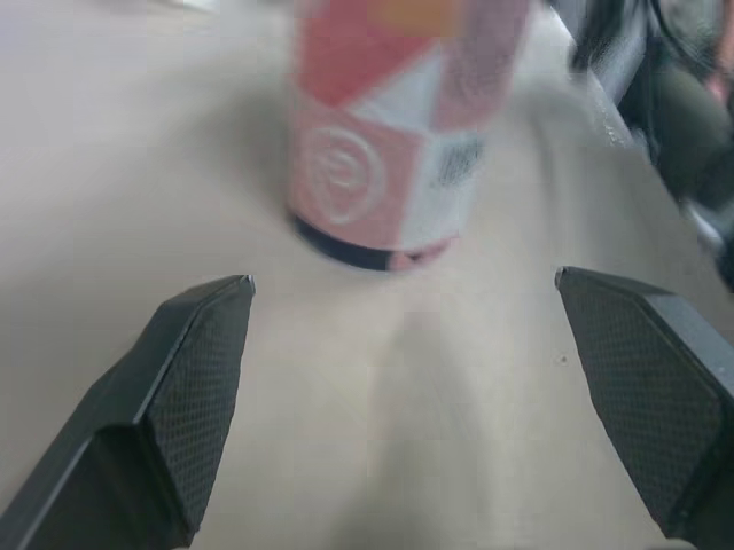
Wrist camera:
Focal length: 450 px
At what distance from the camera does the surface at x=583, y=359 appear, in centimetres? Approximately 9.0 centimetres
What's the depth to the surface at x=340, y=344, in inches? Approximately 5.2 inches
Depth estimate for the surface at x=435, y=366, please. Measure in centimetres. Approximately 13.2 centimetres
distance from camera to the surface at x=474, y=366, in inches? Approximately 5.3 inches
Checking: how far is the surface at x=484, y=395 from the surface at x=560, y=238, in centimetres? Approximately 9.2 centimetres
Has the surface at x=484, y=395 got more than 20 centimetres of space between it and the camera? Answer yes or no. No
